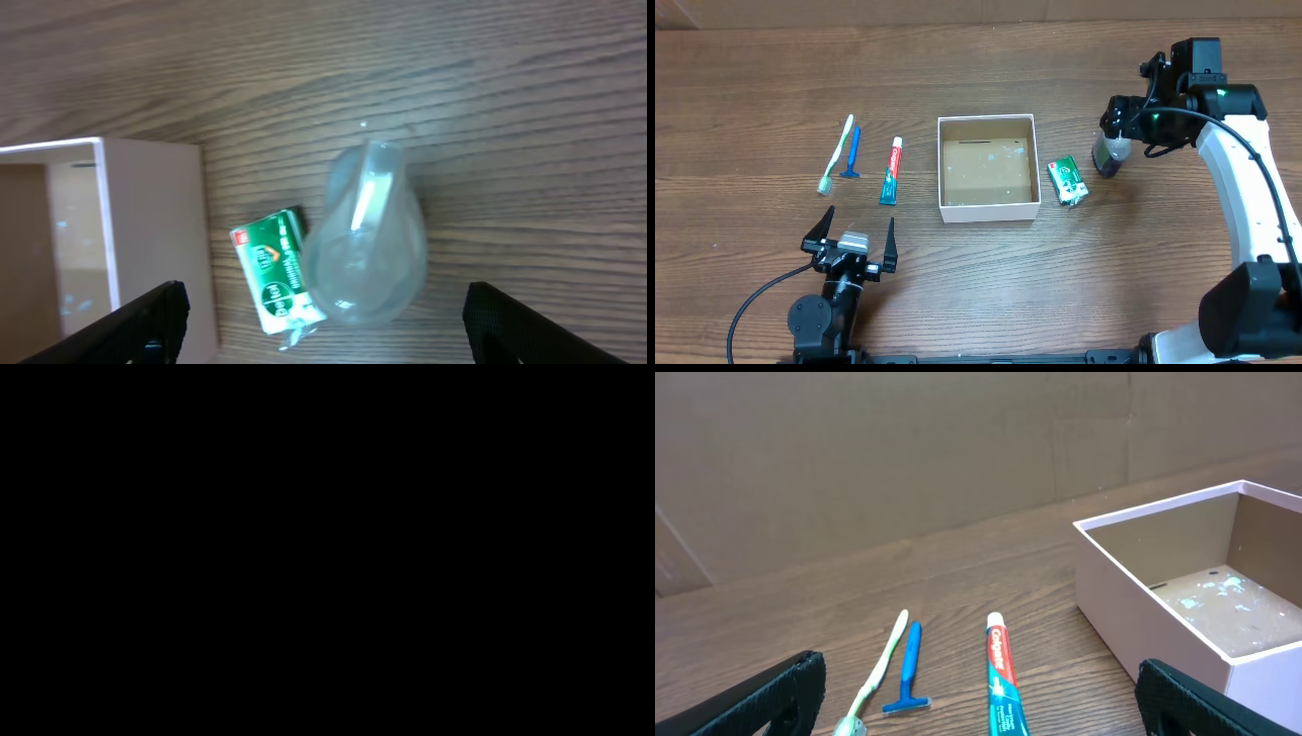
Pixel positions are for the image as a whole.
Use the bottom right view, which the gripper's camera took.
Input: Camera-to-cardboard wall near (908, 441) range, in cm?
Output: 53.4 centimeters
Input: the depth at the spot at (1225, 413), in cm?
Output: 60.0 centimeters
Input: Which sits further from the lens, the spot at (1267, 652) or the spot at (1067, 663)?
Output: the spot at (1067, 663)
